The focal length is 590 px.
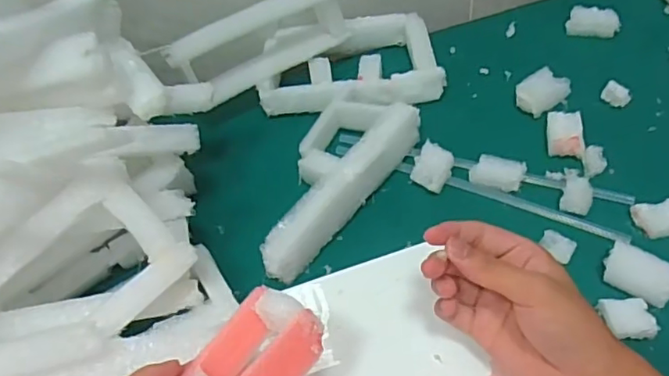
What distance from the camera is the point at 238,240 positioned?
572 millimetres

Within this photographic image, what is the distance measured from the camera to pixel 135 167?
1.494 feet

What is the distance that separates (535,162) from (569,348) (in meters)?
0.24

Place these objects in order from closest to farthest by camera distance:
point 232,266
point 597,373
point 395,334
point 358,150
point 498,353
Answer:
point 597,373 → point 498,353 → point 395,334 → point 358,150 → point 232,266

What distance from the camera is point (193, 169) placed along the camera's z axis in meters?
0.56

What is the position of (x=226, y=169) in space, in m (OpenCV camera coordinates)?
(-0.106, -0.018, 0.580)

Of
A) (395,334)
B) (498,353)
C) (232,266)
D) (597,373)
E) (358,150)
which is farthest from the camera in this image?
(232,266)

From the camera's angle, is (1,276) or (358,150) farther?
(358,150)

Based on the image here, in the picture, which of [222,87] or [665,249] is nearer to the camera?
[665,249]

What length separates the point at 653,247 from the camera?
1.525 feet

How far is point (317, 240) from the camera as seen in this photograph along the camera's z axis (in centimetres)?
49.2

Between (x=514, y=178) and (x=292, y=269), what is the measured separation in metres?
0.21

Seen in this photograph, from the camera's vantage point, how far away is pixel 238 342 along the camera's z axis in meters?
0.36

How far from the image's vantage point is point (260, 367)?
1.058ft

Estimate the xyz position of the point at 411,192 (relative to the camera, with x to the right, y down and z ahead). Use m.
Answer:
(0.069, 0.005, 0.527)

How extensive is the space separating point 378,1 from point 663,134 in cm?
32.9

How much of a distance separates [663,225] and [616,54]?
22.1 centimetres

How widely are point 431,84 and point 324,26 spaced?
0.13 meters

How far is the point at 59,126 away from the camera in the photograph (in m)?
0.42

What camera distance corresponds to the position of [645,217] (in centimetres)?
47.2

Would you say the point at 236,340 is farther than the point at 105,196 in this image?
No

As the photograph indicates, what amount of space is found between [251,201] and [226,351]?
0.24 metres

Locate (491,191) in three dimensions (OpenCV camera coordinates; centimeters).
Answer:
(13.9, 0.4, 51.7)
